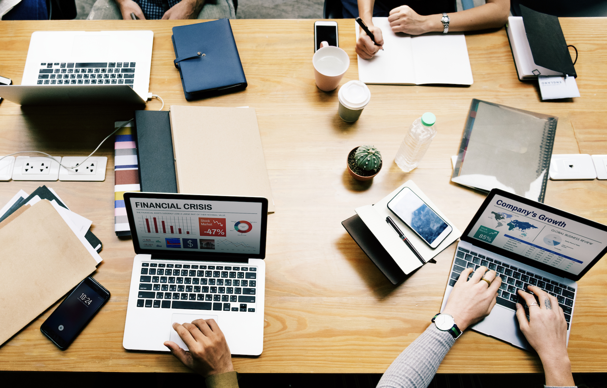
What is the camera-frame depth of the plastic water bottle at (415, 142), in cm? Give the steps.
Opposite edges: (432, 113), (401, 169)
True size across the line of sight ≈ 18.7 cm
Size in the image = √((432 − 401)² + (169 − 113)²) = 64 px
Focal length ≈ 350 px
Distance from the camera = focal length × true size ÷ size in the image = 350 × 18.7 ÷ 64 = 102.3 cm
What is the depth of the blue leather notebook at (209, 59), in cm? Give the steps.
Opposite edges: (200, 22), (214, 94)
True size across the line of sight ≈ 24.0 cm
Size in the image = √((214 − 200)² + (94 − 22)²) = 73 px
Distance from the camera = focal length × true size ÷ size in the image = 350 × 24.0 ÷ 73 = 115.1 cm
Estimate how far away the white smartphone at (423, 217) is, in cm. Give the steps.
Opposite edges: (395, 195), (443, 239)
True size across the line of sight ≈ 17.9 cm
Size in the image = √((443 − 395)² + (239 − 195)²) = 65 px
Distance from the camera = focal length × true size ÷ size in the image = 350 × 17.9 ÷ 65 = 96.4 cm
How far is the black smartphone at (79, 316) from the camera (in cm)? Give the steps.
Opposite edges: (100, 284), (51, 339)
True size across the line of sight ≈ 18.7 cm
Size in the image = √((100 − 51)² + (339 − 284)²) = 74 px
Distance from the camera = focal length × true size ÷ size in the image = 350 × 18.7 ÷ 74 = 88.4 cm
